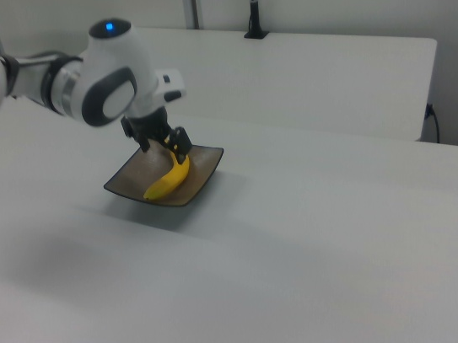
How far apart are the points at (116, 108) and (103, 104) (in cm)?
3.1
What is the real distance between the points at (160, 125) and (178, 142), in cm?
4.6
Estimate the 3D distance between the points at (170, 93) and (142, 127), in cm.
9.0
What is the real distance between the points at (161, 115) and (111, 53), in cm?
18.9
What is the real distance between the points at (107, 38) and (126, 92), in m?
0.090
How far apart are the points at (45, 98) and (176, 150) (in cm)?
28.6
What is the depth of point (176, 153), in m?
1.013
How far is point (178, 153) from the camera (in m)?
1.011
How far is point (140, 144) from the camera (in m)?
1.069
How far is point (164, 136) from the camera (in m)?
0.986
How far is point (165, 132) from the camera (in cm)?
98.1
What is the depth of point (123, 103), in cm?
82.9
